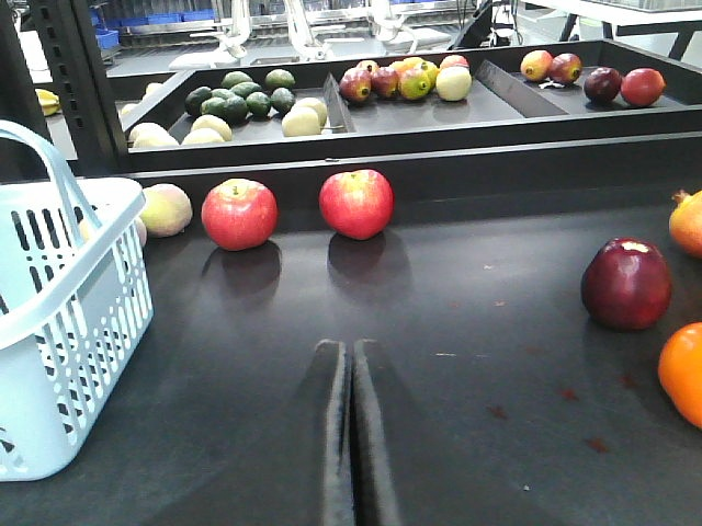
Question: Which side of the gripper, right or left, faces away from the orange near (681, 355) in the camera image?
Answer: Left

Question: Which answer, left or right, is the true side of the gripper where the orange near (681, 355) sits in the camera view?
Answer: Right

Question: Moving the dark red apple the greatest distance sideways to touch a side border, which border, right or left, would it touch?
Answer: Left

